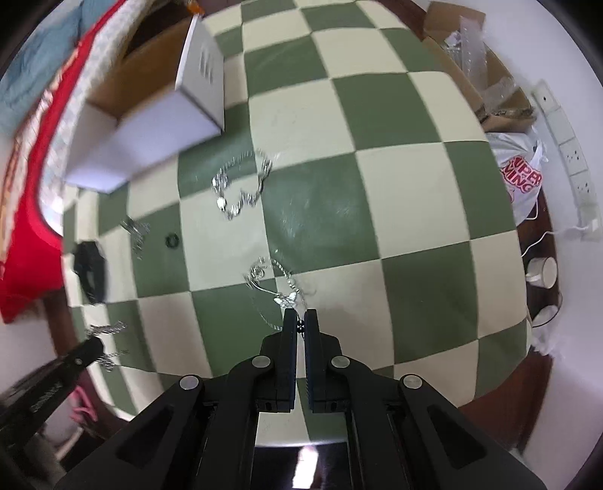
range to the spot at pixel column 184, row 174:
18.2 cm
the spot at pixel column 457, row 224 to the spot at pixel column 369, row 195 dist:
7.2 cm
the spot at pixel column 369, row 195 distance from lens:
15.5 cm
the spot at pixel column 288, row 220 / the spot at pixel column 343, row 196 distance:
4.3 cm
